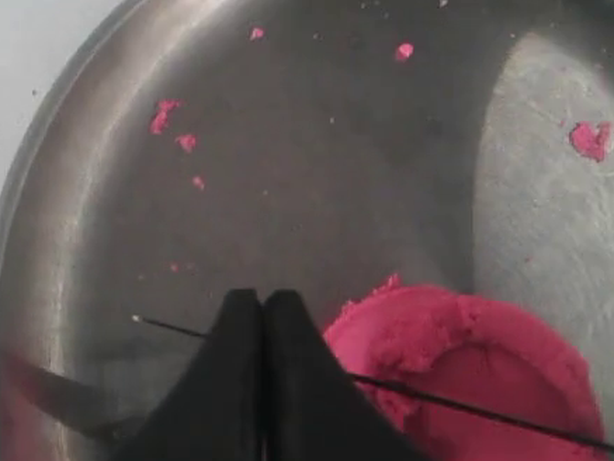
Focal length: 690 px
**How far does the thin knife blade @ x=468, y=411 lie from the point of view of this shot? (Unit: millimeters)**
It's 168 mm away.

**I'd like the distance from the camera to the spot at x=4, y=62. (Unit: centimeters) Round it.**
Around 18 cm.

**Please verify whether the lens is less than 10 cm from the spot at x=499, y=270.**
No

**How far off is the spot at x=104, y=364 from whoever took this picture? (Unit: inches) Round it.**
Maybe 7 in.

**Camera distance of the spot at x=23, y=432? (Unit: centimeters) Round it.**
16 cm from the camera.

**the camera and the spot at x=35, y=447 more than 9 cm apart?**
Yes

